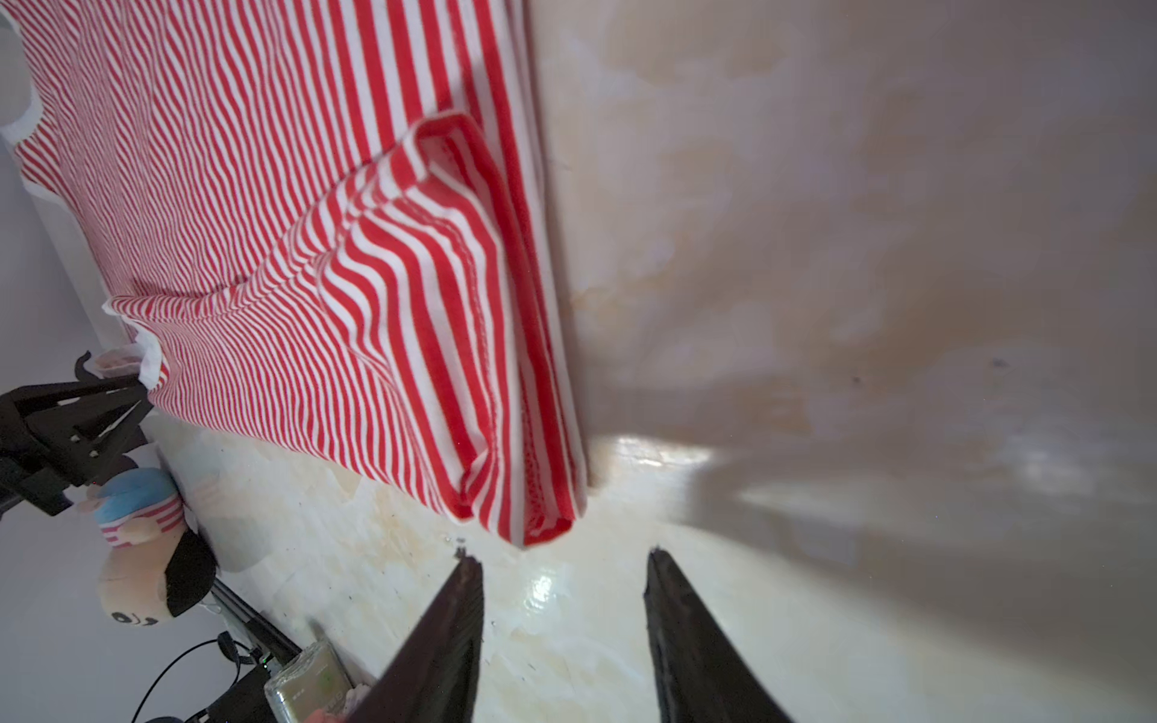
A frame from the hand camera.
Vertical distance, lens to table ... 8 cm.
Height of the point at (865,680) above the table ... 0 cm.
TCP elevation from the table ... 3 cm.
